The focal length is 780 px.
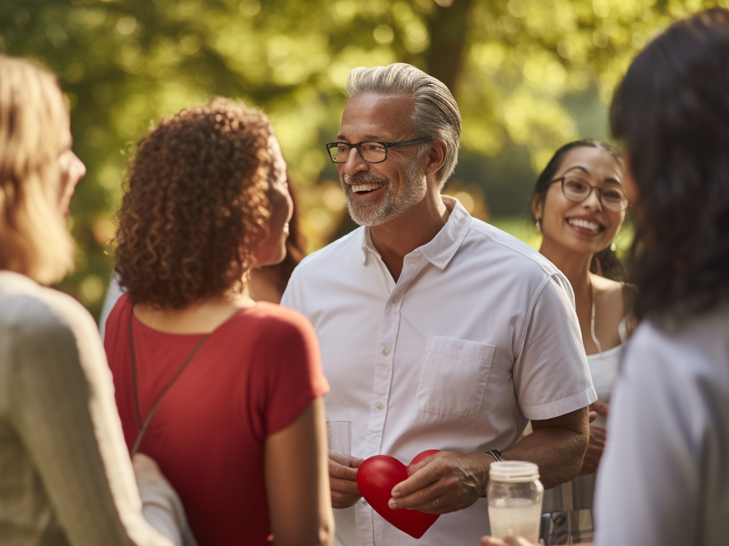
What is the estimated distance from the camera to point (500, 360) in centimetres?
279

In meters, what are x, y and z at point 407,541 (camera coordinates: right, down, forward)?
(0.15, 0.95, 2.76)

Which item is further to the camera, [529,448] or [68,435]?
[529,448]

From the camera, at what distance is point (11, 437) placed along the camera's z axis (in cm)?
140

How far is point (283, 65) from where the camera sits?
10756 mm

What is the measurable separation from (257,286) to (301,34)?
6.73 m

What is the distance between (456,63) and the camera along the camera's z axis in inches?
359

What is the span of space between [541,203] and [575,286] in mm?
482

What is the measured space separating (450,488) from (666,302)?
1300 mm

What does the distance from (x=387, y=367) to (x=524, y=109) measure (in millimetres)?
9272

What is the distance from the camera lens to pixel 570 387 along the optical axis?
2756mm

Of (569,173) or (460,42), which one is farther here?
(460,42)

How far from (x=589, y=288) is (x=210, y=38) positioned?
7.71 m

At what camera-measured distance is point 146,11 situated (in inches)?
382

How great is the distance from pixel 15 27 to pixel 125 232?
675 centimetres

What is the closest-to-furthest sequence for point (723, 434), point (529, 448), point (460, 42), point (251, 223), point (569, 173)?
point (723, 434) < point (251, 223) < point (529, 448) < point (569, 173) < point (460, 42)

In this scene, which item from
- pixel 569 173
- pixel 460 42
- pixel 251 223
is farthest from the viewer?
pixel 460 42

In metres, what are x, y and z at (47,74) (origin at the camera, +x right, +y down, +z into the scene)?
(-0.65, -0.41, 1.57)

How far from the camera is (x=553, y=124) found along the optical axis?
11.6m

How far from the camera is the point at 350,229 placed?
422 inches

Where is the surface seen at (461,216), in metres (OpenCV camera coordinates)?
(0.39, -0.22, 3.12)

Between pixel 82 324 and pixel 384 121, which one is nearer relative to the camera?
pixel 82 324

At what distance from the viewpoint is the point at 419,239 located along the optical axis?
120 inches
